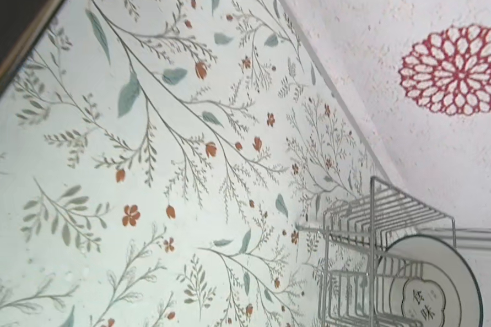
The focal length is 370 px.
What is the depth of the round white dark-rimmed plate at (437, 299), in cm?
58.3
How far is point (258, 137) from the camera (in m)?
0.429
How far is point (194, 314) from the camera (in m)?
0.338
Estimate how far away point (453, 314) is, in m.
0.518
